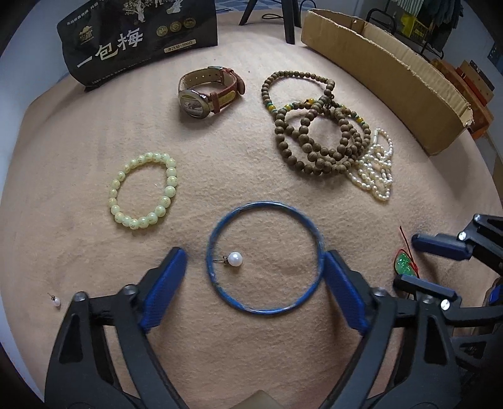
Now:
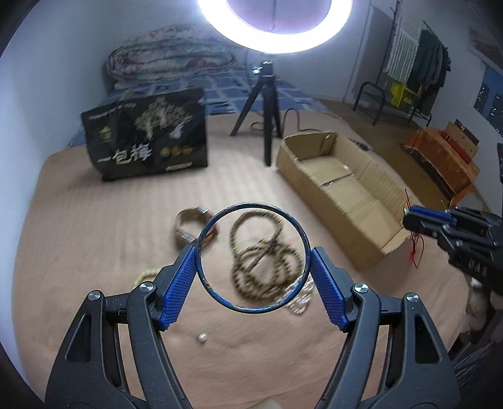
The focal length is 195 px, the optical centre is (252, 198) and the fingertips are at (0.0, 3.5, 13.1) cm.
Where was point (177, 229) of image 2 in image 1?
[181, 94]
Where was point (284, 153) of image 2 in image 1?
[315, 18]
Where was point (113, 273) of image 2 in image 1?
[86, 182]
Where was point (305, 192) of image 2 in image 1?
[347, 58]
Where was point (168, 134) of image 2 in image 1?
[166, 10]
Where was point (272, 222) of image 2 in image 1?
[315, 85]
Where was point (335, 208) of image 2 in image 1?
[396, 63]
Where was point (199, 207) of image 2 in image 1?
[211, 65]
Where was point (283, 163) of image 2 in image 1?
[313, 32]
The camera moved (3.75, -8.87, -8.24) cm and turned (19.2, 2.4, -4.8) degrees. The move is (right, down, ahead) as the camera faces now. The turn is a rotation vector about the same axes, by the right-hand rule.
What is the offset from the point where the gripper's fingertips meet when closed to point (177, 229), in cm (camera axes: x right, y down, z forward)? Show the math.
Match in image 1: (181, 94)
Lens distortion: too large to triangulate
Estimated depth: about 24.6 cm
Right of the camera: about -10.0 cm
Down from the camera: about 4.2 cm
From the fingertips = (right, down, depth) - fingertips = (-10.0, 4.2, 24.6) - (0.0, 3.5, 13.1) = (-10.0, 0.7, 11.5) cm
Would the fingertips close on that exact spot? no
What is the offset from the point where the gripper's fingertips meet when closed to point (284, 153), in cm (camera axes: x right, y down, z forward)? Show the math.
Match in image 1: (315, 18)
Lens distortion: too large to triangulate
Estimated depth: about 32.2 cm
Right of the camera: about 5.5 cm
Down from the camera: about -7.7 cm
From the fingertips = (right, down, depth) - fingertips = (5.5, -7.7, 32.2) - (0.0, 3.5, 13.1) = (5.5, -11.2, 19.1) cm
Would the fingertips close on that exact spot? no
